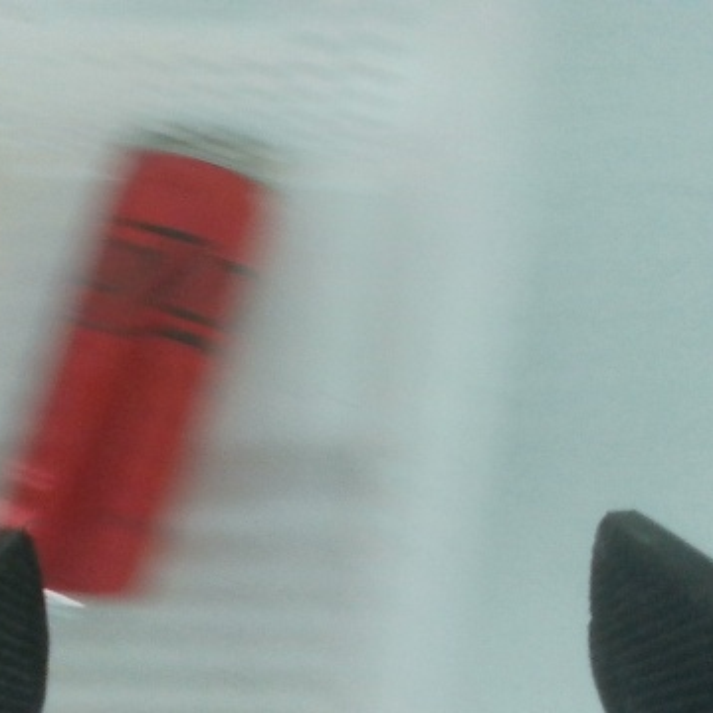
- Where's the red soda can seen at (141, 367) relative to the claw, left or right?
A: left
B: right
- A
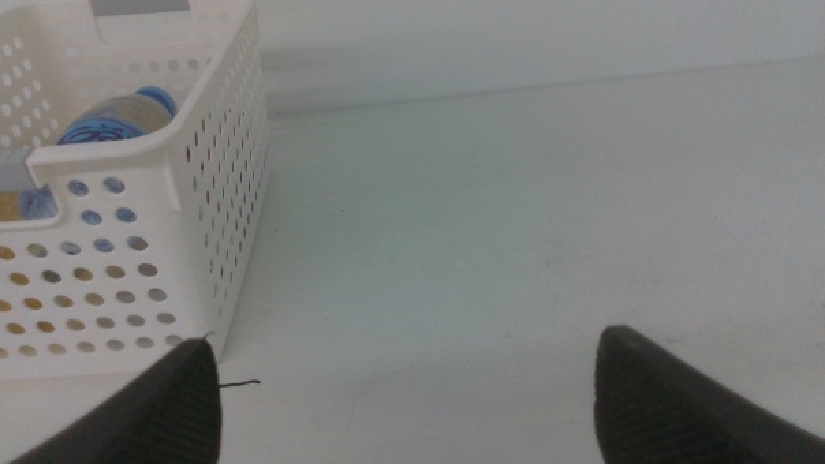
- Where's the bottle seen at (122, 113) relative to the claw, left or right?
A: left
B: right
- A
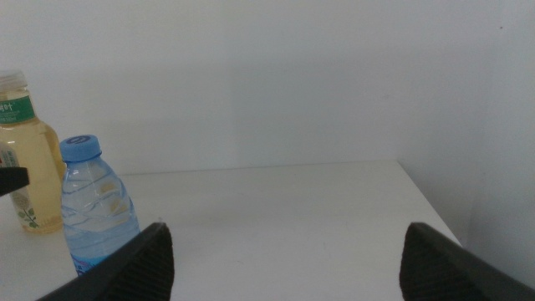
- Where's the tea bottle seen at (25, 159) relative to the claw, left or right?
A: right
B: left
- B
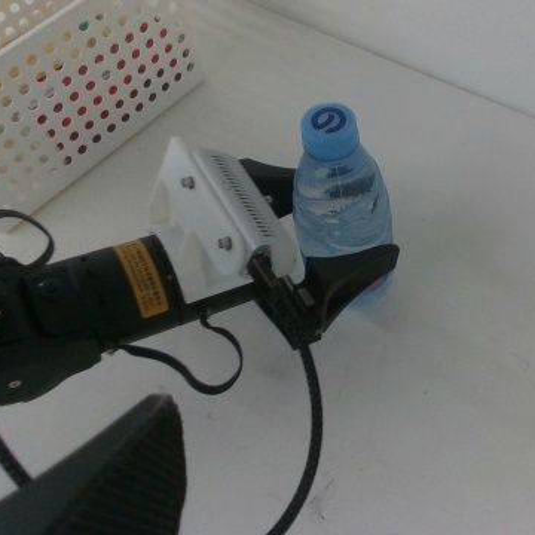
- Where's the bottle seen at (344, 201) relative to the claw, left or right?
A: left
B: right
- A
